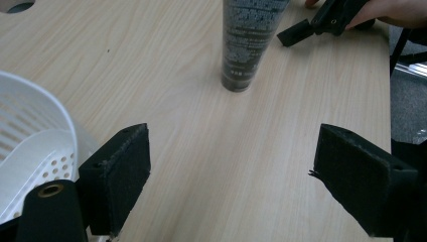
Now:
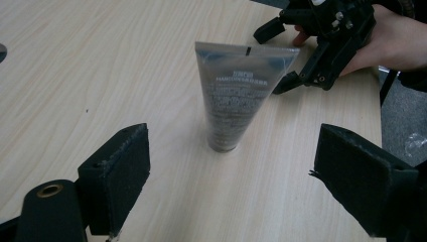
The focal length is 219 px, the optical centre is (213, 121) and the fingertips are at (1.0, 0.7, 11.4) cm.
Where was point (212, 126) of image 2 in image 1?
[229, 51]
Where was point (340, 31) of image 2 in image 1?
out of view
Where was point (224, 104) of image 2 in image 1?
[242, 18]
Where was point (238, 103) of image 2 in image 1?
[255, 17]
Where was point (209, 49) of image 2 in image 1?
out of view
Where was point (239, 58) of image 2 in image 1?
out of view
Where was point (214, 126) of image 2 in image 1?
[230, 51]
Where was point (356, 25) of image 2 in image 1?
out of view
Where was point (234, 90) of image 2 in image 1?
[253, 1]
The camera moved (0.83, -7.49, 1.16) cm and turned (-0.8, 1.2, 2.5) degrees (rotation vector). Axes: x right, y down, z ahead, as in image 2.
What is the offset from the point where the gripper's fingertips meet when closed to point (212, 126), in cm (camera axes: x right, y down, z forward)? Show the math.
Same point in image 1: (229, 51)
Lens distortion: small
Without the rotation = (229, 51) rotated by (0.8, -1.2, -2.5) degrees = (221, 47)
Parallax in y = 47 - 126 = -79 px
Pixels from centre = 47 - 121 = -74 px
Depth = (focal length * move down - pixels from centre * move ahead) / parallax = (219 * (-7.49) - (-74) * 1.16) / (-79) = (-1640.31 - (-85.84)) / (-79) = -1554.47 / (-79) = 19.7 cm
Right of the camera = (x - centre x) * depth / focal length = (212 - 213) * 19.7 / 219 = -0.1 cm
Down from the camera = (y - centre y) * depth / focal length = (126 - 121) * 19.7 / 219 = 0.4 cm
Offset = (right, down, depth) - fingertips = (-0.1, 0.4, 19.7) - (1.0, 0.7, 11.4) = (-1.1, -0.3, 8.3) cm
Between the fingers? no
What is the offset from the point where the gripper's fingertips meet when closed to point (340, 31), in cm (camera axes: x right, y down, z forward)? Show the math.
Same point in image 1: out of view, so can't triangulate
Depth by eye ~ 23.0 cm
Right of the camera ~ 13.5 cm
Down from the camera ~ -9.5 cm
Offset = (right, down, depth) - fingertips = (13.5, -9.5, 23.0) - (1.0, 0.7, 11.4) = (12.5, -10.2, 11.6) cm
Between the fingers? no
